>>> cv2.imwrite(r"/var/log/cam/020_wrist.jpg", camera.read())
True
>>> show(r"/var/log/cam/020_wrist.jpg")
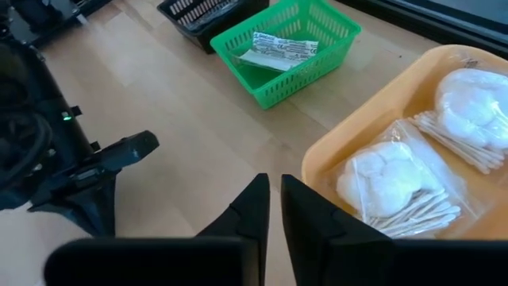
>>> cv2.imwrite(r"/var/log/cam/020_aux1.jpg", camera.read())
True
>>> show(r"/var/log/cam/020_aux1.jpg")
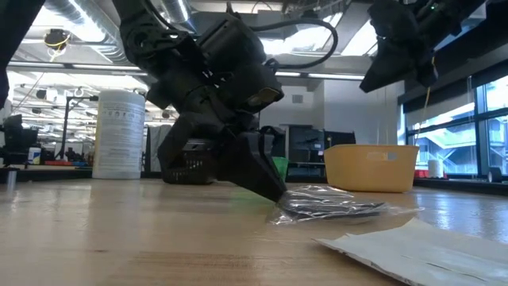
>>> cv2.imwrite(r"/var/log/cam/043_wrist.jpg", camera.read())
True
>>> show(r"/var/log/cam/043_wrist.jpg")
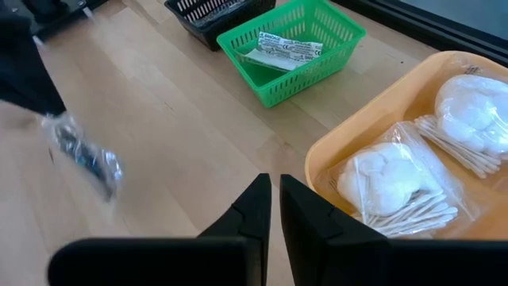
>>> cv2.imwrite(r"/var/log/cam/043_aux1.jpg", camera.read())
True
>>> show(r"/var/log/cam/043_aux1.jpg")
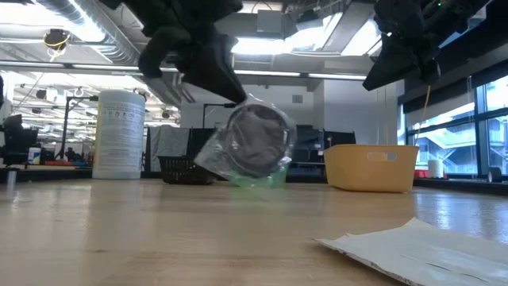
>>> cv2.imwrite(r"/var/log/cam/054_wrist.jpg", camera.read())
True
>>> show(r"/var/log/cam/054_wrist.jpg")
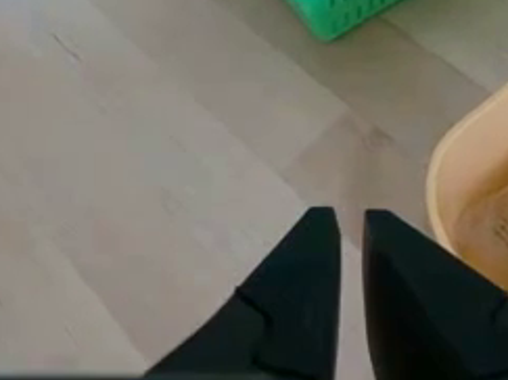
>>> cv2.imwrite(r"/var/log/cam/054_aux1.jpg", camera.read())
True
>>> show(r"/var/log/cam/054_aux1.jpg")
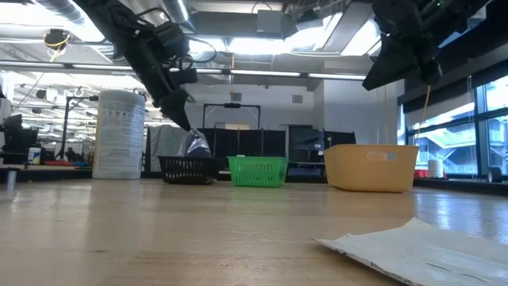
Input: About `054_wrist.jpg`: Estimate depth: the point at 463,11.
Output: Approximately 32.2 centimeters.
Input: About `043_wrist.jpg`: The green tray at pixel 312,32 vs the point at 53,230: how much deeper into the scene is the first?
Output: It's 8.7 centimeters deeper.
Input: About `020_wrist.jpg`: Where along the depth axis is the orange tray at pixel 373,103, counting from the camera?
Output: 22.8 centimeters from the camera.
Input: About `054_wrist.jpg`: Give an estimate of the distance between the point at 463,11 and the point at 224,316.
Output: 29.0 centimeters
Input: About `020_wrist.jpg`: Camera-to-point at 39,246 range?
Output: Roughly 29.9 centimeters from the viewpoint.
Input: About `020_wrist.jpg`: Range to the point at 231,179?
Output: 29.7 centimeters from the camera.
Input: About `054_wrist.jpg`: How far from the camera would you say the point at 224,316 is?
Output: It's about 7.1 centimeters away.
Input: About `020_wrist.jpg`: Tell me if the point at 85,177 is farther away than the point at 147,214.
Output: no
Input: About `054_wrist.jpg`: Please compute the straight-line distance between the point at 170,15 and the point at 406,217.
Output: Straight line: 17.0 centimeters.
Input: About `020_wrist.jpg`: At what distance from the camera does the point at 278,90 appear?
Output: I'd estimate 30.4 centimeters.
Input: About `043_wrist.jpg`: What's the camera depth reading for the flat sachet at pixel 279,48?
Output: Roughly 35.0 centimeters from the viewpoint.
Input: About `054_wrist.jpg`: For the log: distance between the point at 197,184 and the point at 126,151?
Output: About 4.2 centimeters, straight-line.
